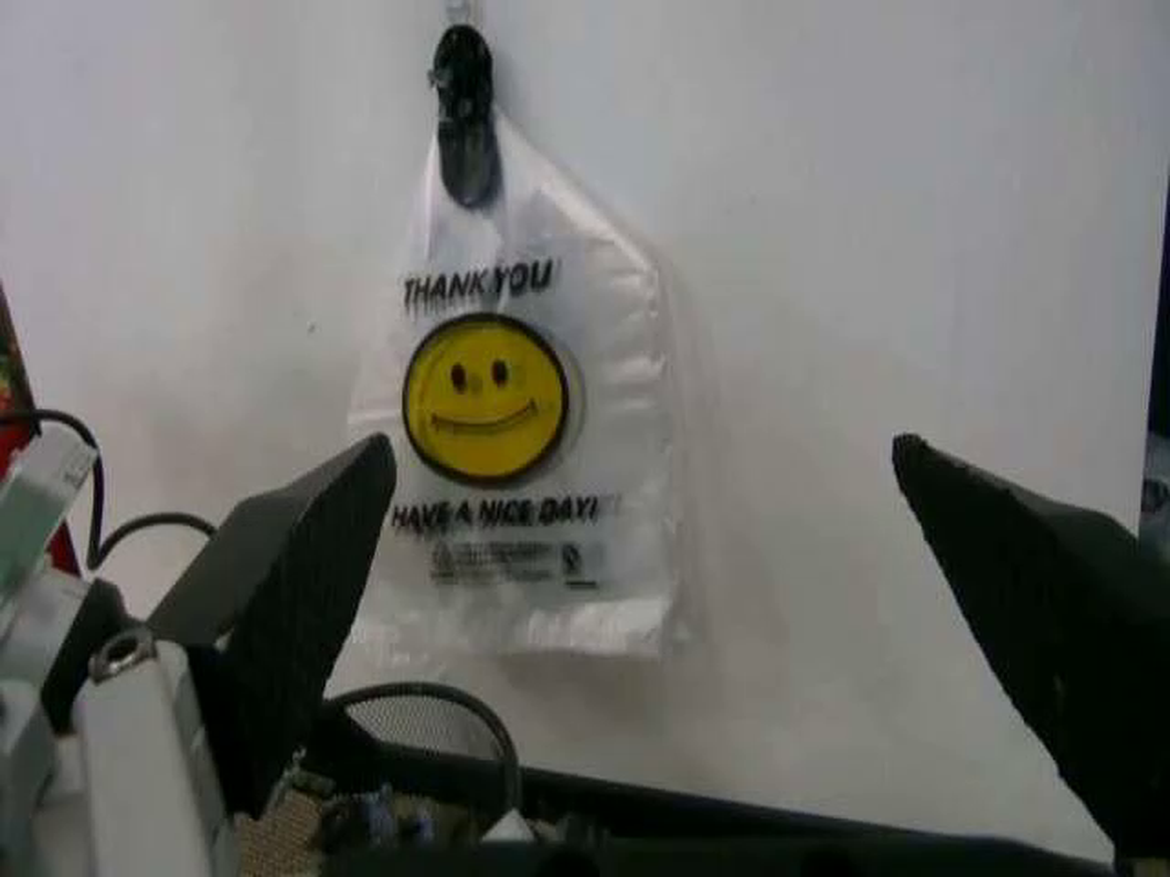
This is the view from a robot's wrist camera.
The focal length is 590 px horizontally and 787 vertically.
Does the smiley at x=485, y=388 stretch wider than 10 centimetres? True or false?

True.

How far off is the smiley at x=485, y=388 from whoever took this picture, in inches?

Roughly 21.2 inches.

